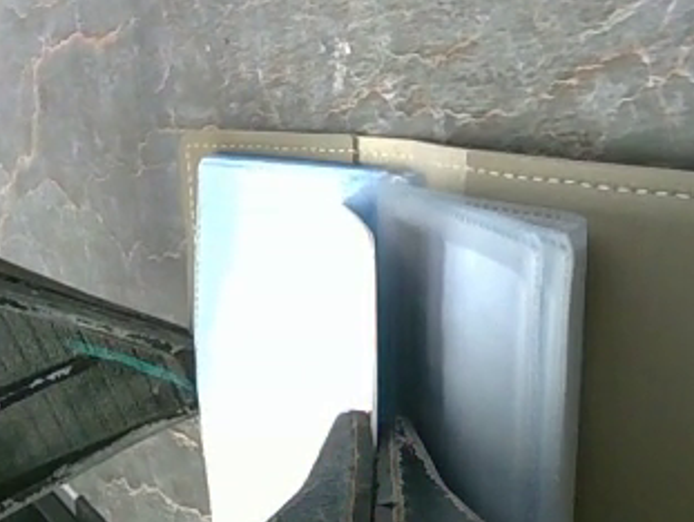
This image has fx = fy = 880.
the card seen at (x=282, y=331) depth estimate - 188mm
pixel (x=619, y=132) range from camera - 129mm
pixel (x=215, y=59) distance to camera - 223mm
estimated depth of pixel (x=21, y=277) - 216mm
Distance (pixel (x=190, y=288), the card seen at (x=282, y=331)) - 70mm
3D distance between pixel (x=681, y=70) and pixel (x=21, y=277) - 161mm
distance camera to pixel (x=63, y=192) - 325mm
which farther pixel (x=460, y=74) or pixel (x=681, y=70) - Pixel (x=460, y=74)
